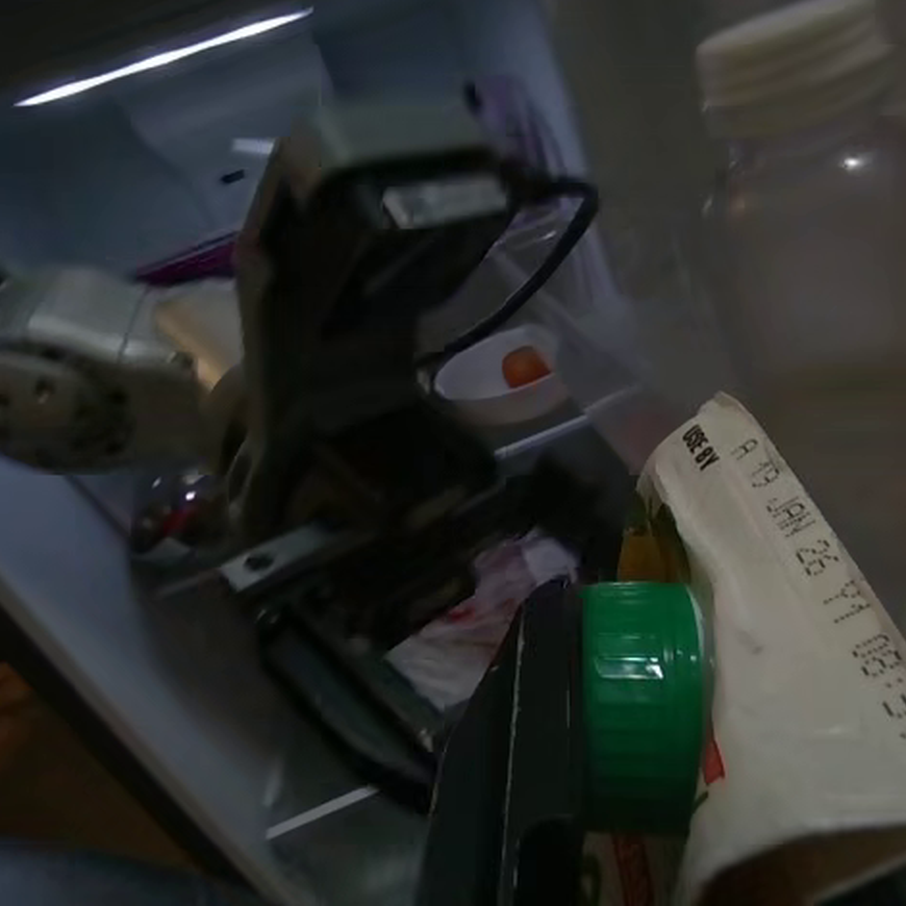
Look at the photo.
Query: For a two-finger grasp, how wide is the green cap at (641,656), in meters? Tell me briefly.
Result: That'd be about 0.012 m.
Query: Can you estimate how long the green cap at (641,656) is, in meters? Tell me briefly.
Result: Somewhere around 0.025 m.
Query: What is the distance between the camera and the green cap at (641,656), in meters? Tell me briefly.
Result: Roughly 0.077 m.
